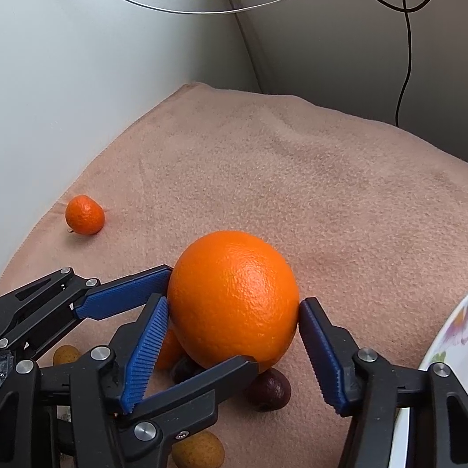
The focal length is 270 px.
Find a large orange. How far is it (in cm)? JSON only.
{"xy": [232, 290], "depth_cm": 10.5}
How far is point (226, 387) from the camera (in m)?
0.087
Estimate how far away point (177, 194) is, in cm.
22.7
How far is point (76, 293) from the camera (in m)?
0.124
